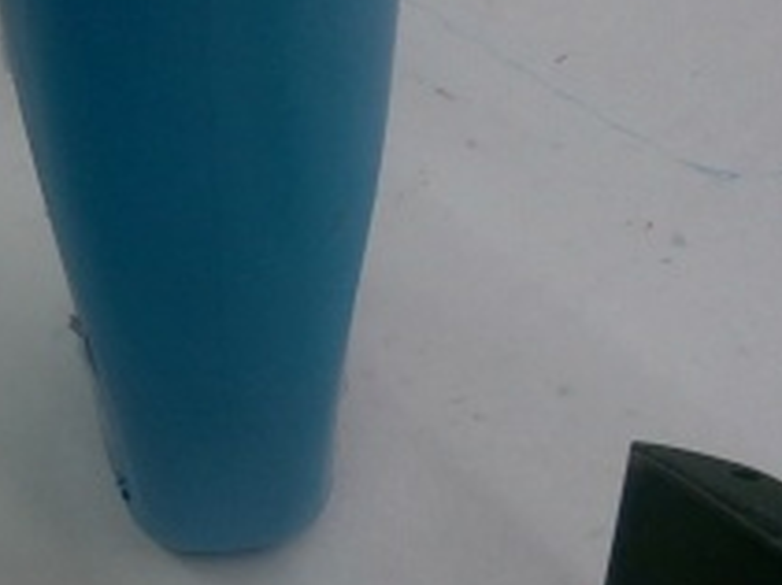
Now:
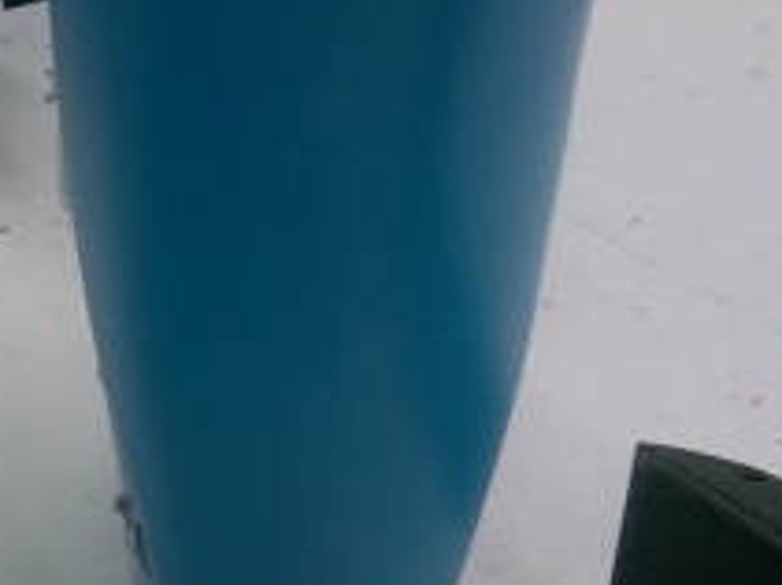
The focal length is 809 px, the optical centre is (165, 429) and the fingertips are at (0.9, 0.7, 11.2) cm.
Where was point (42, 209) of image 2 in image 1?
out of view
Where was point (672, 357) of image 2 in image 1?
[580, 188]
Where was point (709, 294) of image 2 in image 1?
[620, 127]
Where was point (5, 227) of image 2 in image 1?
out of view
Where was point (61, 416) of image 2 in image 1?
[26, 264]
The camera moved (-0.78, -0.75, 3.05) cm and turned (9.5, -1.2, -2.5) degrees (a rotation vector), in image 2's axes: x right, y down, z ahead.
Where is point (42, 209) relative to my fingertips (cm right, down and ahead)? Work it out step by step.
Match in image 1: out of view, so can't triangulate
Depth by eye ~ 33.4 cm
Right of the camera = (x - centre x) * depth / focal length = (42 - 165) * 33.4 / 809 = -5.1 cm
Down from the camera = (y - centre y) * depth / focal length = (209 - 429) * 33.4 / 809 = -9.1 cm
Offset = (right, down, depth) - fingertips = (-5.1, -9.1, 33.4) - (0.9, 0.7, 11.2) = (-6.0, -9.8, 22.2) cm
Would the fingertips close on that exact spot? no
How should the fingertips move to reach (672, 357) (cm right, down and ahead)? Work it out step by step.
Match in image 1: (580, 188)
Lens distortion: small
With the camera's turn undone = (580, 188) rotated by (-9.5, 1.2, 2.5) degrees = (595, 345)
Parallax in x = 595 - 672 = -77 px
Pixels from centre = 595 - 165 = 430 px
Depth = (focal length * move right - pixels from centre * move ahead) / parallax = (809 * (-0.78) - 430 * 3.05) / (-77) = (-631.02 - 1311.5) / (-77) = -1942.52 / (-77) = 25.2 cm
Right of the camera = (x - centre x) * depth / focal length = (672 - 165) * 25.2 / 809 = 15.8 cm
Down from the camera = (y - centre y) * depth / focal length = (357 - 429) * 25.2 / 809 = -2.2 cm
Offset = (right, down, depth) - fingertips = (15.8, -2.2, 25.2) - (0.9, 0.7, 11.2) = (14.9, -2.9, 14.0) cm
Would the fingertips close on that exact spot? no
